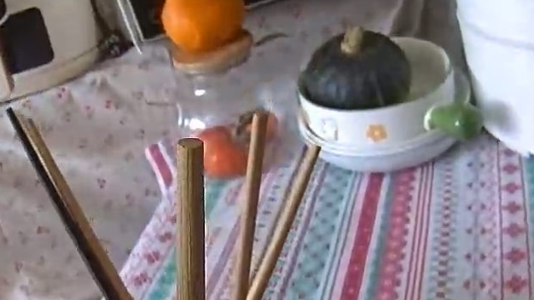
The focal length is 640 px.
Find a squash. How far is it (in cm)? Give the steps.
Position in the image: (356, 67)
Edge pixels: (305, 68), (410, 68)
Span in the image = 410 - 305 = 105 px
Real span ~ 9.9 cm
Distance = focal length * real span / span in the image = 640 * 9.9 / 105 = 60.3 cm
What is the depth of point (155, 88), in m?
0.79
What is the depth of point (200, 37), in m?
0.60
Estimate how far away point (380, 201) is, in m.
0.54
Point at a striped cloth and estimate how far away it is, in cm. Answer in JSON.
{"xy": [502, 295], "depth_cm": 41.0}
